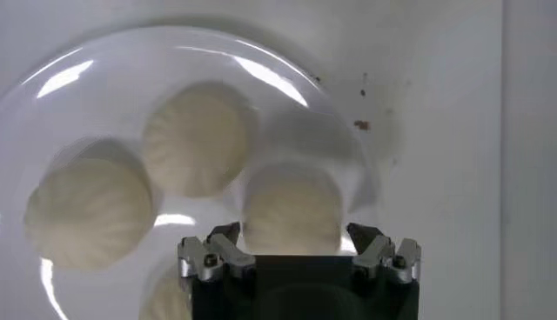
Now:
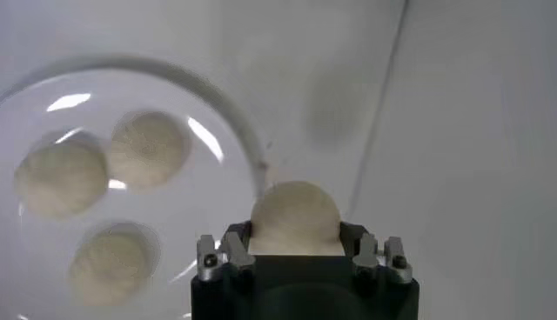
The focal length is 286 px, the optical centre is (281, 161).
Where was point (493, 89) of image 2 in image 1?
out of view
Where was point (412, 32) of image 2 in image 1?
out of view
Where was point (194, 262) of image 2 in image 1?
hidden
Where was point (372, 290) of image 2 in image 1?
on the gripper
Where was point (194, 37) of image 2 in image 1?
out of view
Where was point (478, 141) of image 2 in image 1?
out of view
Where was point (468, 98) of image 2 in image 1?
out of view
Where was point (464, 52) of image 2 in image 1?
out of view
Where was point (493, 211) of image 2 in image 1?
out of view
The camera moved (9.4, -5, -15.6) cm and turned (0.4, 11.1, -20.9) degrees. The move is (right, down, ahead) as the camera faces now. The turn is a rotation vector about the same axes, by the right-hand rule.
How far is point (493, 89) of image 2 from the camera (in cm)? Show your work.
Match in image 1: out of view, so can't triangulate
Depth by eye ≈ 29.2 cm
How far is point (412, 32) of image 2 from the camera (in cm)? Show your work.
Match in image 1: out of view, so can't triangulate
Depth by eye ≈ 44.7 cm
